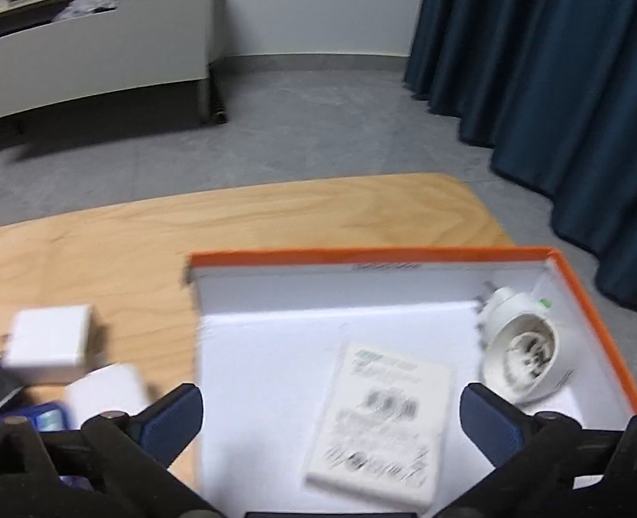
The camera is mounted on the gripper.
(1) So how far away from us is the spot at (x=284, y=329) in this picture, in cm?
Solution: About 25.2 centimetres from the camera.
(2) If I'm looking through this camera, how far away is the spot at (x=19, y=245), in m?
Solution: Roughly 0.286 metres.
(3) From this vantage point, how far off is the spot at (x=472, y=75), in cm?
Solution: The camera is 119.6 centimetres from the spot at (x=472, y=75).
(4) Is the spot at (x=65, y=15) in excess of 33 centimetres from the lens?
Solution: yes
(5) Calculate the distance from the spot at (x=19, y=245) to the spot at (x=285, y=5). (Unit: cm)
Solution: Estimated: 131.4 centimetres.
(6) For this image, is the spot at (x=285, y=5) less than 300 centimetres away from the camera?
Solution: yes
